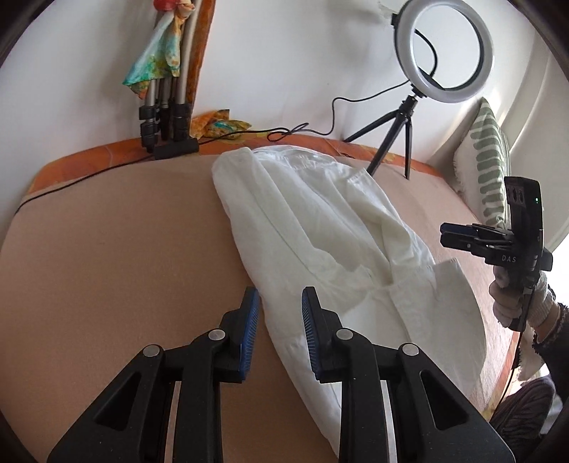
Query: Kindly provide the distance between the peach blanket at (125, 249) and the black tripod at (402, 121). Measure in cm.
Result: 49.0cm
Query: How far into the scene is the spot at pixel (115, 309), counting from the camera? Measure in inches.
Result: 5.4in
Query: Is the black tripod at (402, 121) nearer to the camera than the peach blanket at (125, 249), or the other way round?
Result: The peach blanket
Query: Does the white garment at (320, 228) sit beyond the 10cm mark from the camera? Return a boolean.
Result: True
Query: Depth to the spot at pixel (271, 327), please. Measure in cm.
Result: 15.7cm
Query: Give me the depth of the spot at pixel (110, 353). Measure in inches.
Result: 4.5in
